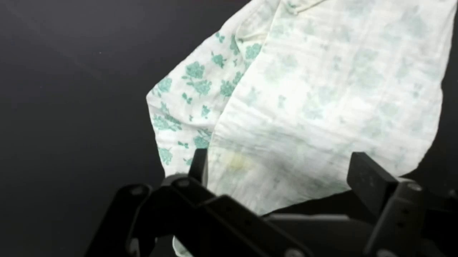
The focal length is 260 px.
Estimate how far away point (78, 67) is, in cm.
23.7
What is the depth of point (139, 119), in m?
0.238
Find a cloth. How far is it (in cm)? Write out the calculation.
Location: (306, 87)
Opposite edges: (149, 107), (440, 107)
Size in pixels = 440 - 149 = 291 px
Real size ≈ 21.0 cm
Depth = focal length × real size / size in pixels = 260 × 21.0 / 291 = 18.8 cm
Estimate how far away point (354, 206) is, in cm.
22.3
